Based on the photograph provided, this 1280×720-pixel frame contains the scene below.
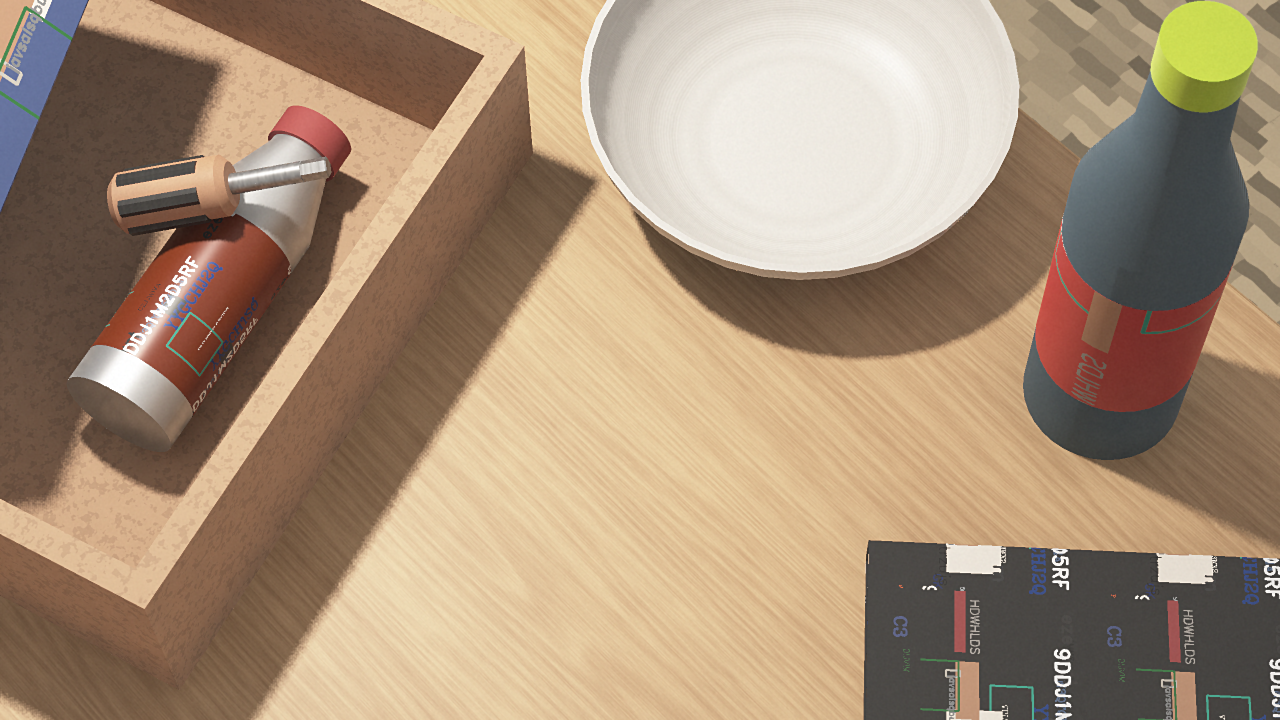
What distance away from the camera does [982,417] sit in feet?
3.382

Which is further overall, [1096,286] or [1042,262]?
[1042,262]

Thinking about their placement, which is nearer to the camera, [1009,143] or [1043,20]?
[1009,143]

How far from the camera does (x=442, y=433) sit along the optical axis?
1030mm

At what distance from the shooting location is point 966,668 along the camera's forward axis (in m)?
0.966

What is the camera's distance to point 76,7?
0.976 m

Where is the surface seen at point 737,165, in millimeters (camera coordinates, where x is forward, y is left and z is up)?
(1080, -39, 77)

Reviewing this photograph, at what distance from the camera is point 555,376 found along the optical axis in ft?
3.414

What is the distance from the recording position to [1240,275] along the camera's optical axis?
1859mm

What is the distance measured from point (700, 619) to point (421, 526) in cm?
11.0

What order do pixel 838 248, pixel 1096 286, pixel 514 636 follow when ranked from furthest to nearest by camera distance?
pixel 838 248, pixel 514 636, pixel 1096 286

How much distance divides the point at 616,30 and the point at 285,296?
0.168 m

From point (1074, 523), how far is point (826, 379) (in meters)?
0.109

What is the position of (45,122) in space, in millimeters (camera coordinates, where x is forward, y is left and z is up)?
(1094, 239, 96)

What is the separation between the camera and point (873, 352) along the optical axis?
1.044 m

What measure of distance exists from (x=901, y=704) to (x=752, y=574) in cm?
7.8

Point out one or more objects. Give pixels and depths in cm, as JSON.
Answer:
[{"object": "bowl", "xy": [800, 124], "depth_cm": 108.9}]

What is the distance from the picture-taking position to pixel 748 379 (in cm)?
103.9
